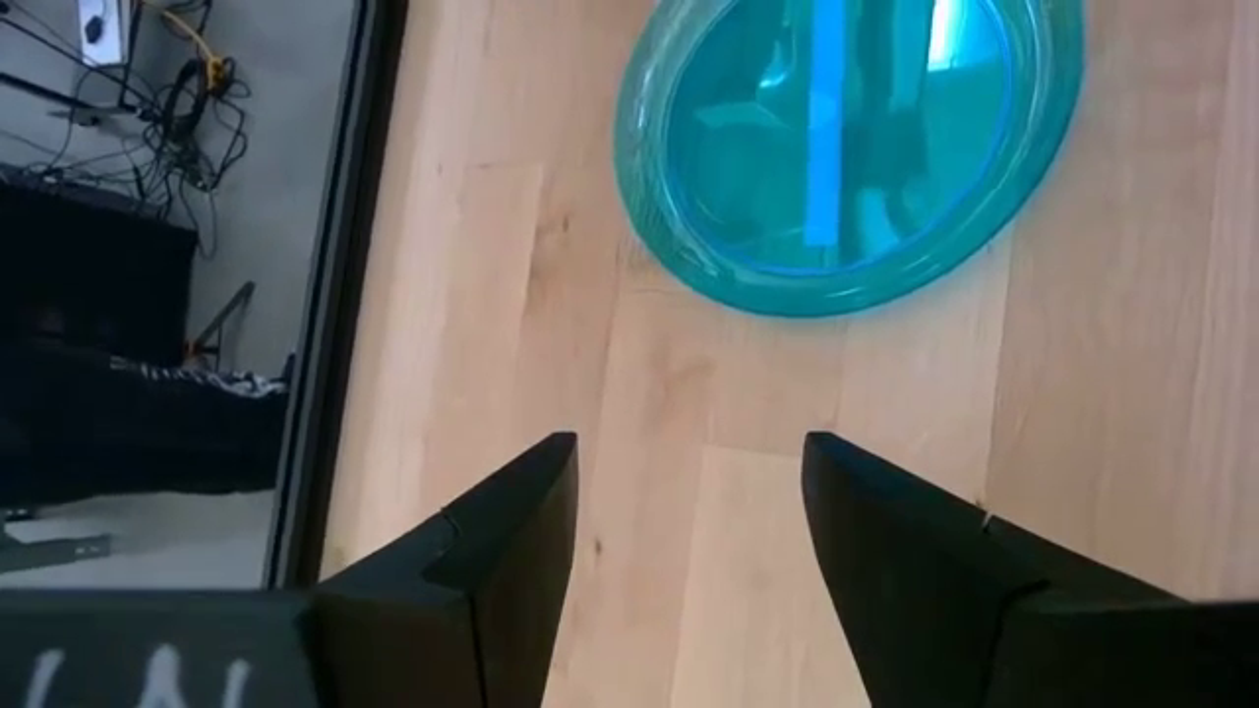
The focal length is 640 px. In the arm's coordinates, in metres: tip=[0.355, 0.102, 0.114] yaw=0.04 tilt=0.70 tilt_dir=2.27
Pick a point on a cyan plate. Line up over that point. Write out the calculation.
Cyan plate: pixel (846, 146)
Spot straight below the gripper: (832, 475)
Offset right in the image ~ 0.014 m
Offset up in the image ~ 0.115 m
Image right, in the arm's axes = (cos(yaw), sin(yaw)) = (cos(0.04), sin(0.04)) = (0.999, 0.040)
Image up, in the arm's axes = (-sin(yaw), cos(yaw)) = (-0.040, 0.999)
Move = offset right * image right + offset up * image up = 0.014 * (0.999, 0.040) + 0.115 * (-0.040, 0.999) = (0.009, 0.115) m
Target = tip + move = (0.355, 0.102) + (0.009, 0.115) = (0.364, 0.217) m
Distance to move = sqrt(0.009**2 + 0.115**2) = 0.115 m
Lined up before moving (within 0.02 m)? 0.115 >= 0.02, so no
